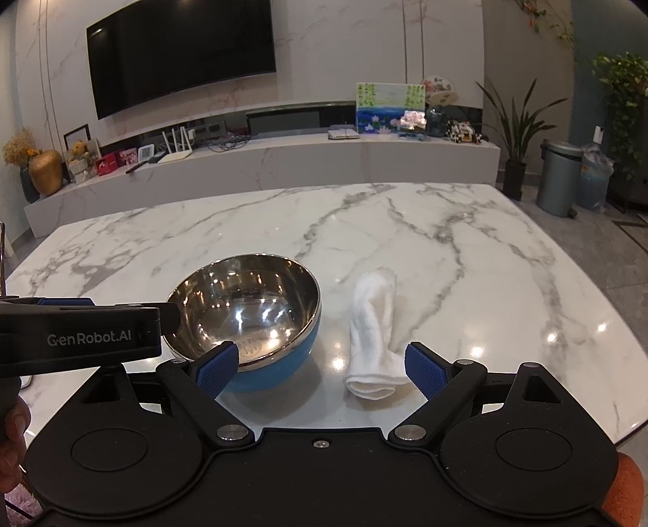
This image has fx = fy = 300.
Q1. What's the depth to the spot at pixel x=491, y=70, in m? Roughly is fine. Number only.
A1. 1.2

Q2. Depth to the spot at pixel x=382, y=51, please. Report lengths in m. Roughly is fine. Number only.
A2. 1.3

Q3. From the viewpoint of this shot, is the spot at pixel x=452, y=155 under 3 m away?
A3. Yes.

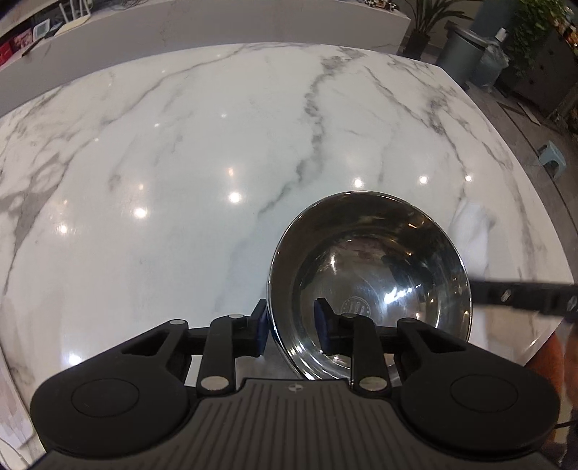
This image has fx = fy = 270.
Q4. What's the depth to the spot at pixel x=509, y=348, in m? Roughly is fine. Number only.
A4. 0.2

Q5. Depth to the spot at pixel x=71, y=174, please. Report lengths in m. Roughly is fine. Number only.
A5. 0.2

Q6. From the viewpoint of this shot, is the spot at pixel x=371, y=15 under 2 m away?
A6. Yes.

